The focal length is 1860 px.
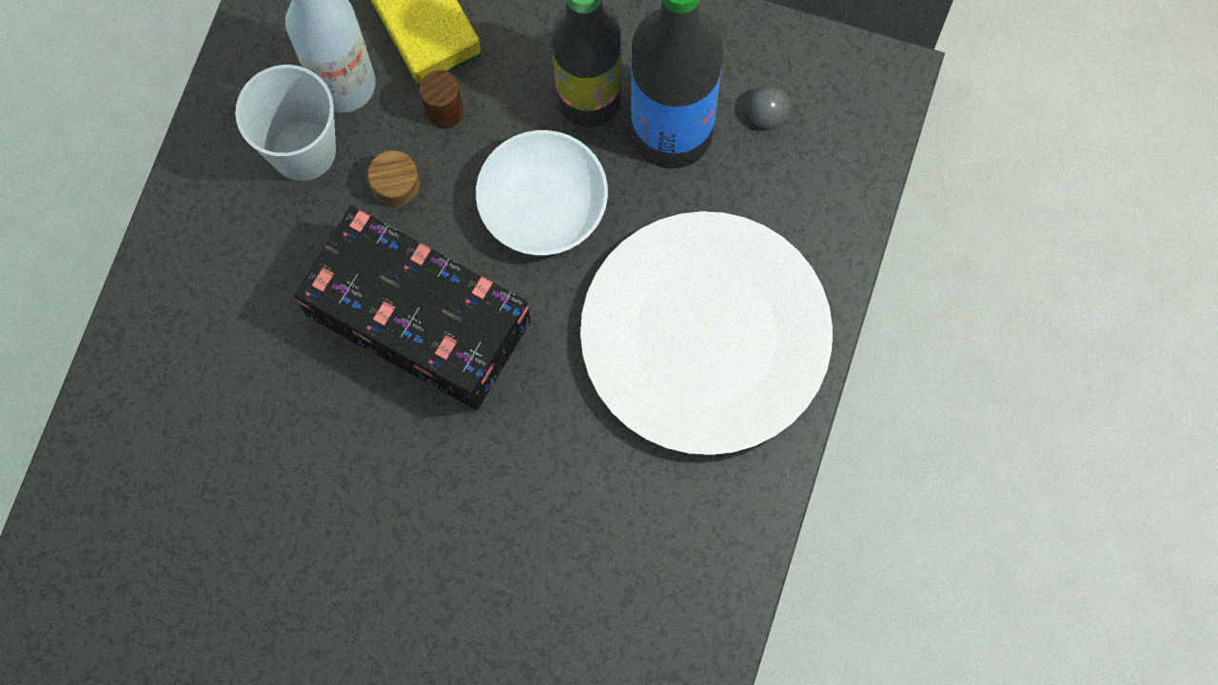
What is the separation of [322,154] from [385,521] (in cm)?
33.1

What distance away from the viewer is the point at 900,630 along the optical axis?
2.270 m

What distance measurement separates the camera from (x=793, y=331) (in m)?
1.664

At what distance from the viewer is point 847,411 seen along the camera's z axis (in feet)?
7.680

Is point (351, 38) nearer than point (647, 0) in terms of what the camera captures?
Yes

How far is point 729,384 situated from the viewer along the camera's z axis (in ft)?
5.436

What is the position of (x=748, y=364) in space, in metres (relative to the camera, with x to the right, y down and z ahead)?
(0.124, 0.020, 1.661)

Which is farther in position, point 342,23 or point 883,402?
point 883,402

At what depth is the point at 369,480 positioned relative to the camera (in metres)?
1.642

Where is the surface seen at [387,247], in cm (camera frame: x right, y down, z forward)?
(-19.3, -8.3, 162.6)

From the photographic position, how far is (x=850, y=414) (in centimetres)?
234.0

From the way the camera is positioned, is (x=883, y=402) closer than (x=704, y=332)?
No

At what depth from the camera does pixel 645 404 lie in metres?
1.645

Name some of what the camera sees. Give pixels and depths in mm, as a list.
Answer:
- cup (289,120): 1718 mm
- cylinder (442,99): 1675 mm

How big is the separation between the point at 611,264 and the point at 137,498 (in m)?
0.467

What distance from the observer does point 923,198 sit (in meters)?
2.413

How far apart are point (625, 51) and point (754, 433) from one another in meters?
0.386

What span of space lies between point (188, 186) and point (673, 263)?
17.76 inches
